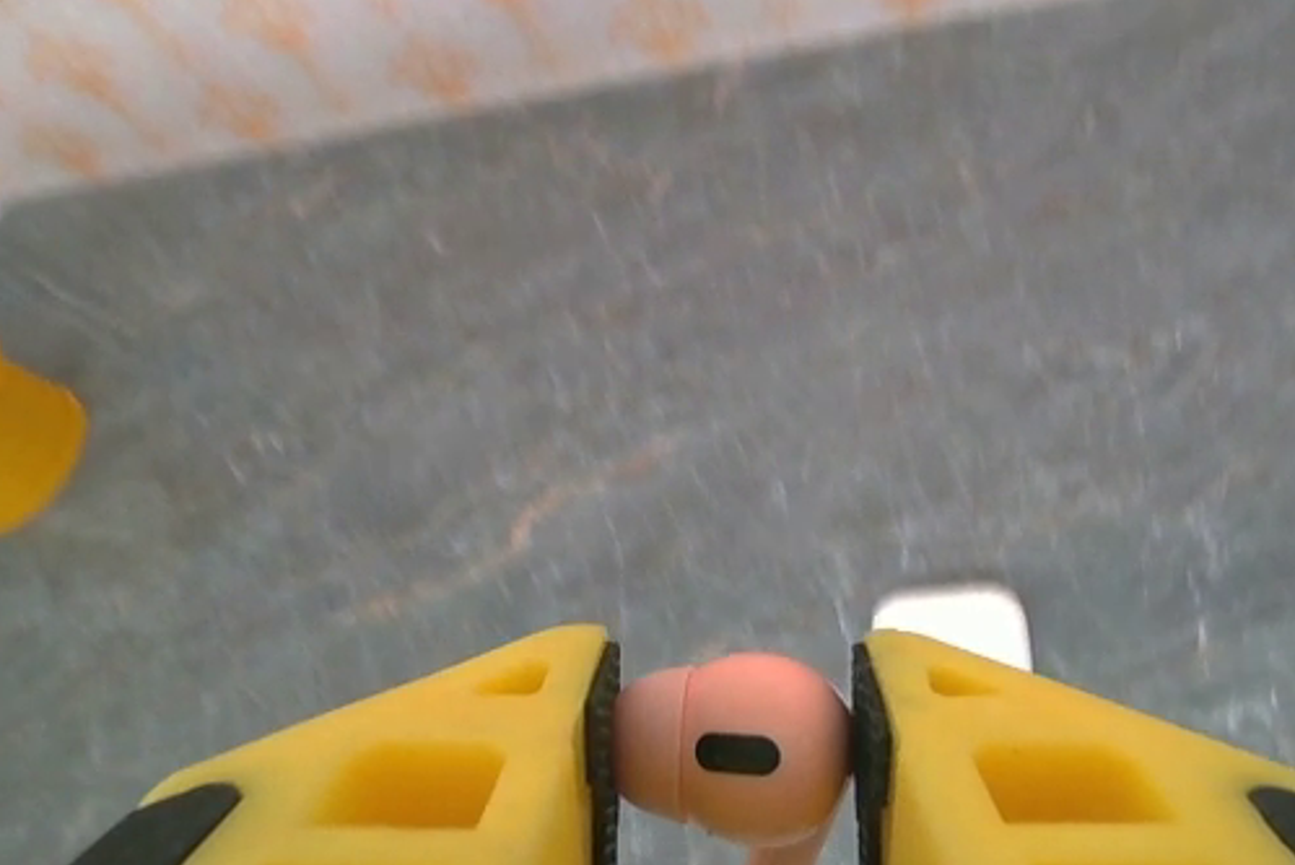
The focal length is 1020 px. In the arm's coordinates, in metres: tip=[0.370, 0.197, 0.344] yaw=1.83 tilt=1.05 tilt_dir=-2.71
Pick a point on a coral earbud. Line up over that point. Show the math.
Coral earbud: pixel (730, 749)
Where the gripper would land: (743, 677)
Error right in the image ≈ 0.000 m
Error up in the image ≈ -0.006 m
Image right, in the arm's axes = (cos(yaw), sin(yaw)) = (cos(1.83), sin(1.83)) = (-0.256, 0.967)
Image up, in the arm's axes = (-sin(yaw), cos(yaw)) = (-0.967, -0.256)
Move = error right × image right + error up × image up = 0.000 × (-0.256, 0.967) + (-0.006) × (-0.967, -0.256) = (0.006, 0.002) m
Target = tip + move = (0.370, 0.197) + (0.006, 0.002) = (0.376, 0.199) m
Length of the move = √(0.006² + 0.002²) = 0.006 m
Lined up already (within 0.02 m)? 0.006 < 0.02, so yes
